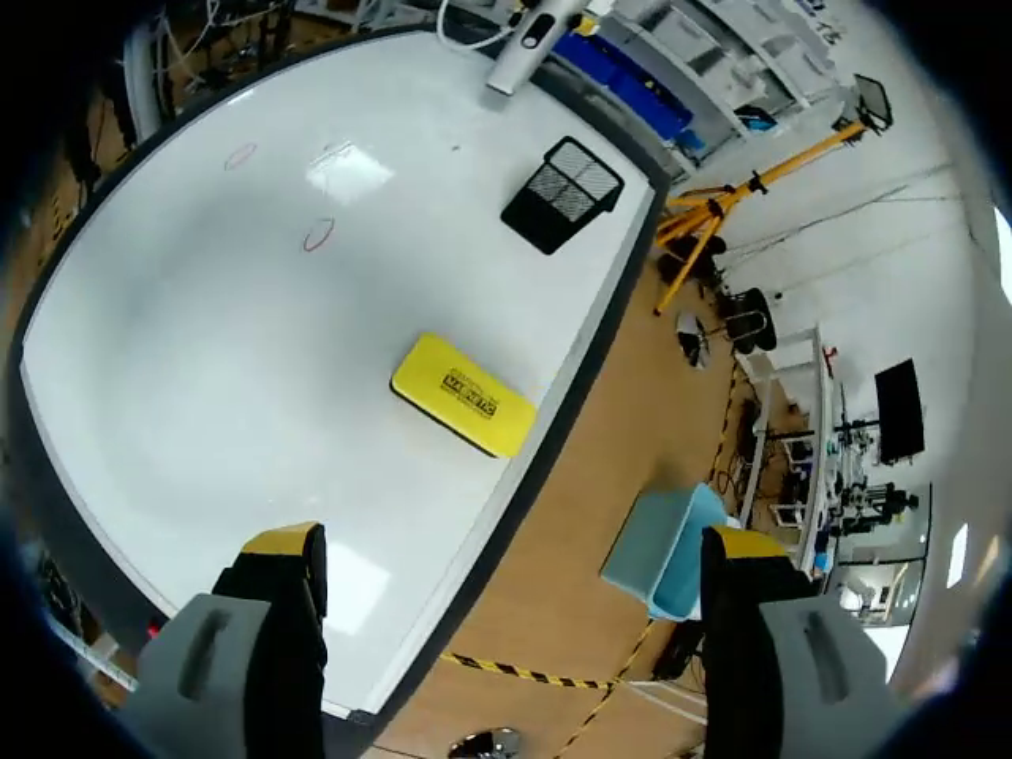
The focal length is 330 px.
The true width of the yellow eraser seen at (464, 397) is 5.1 cm.
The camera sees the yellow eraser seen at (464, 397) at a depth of 24.0 cm.
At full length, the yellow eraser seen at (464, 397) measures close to 11.0 cm.
